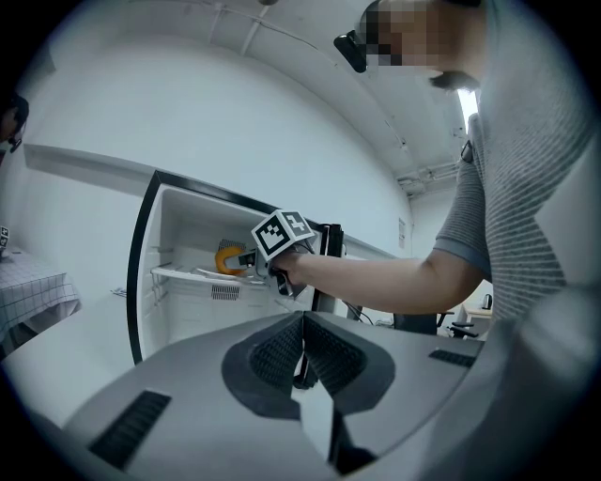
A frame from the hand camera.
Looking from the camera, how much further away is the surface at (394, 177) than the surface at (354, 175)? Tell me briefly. Roughly 0.81 m farther from the camera.
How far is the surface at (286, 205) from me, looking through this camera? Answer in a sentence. The depth is 1.00 m.
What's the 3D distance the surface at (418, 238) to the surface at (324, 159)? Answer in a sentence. I'd say 2.79 m.
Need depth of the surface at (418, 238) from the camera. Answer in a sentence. The camera is 2.58 m from the surface at (418, 238).
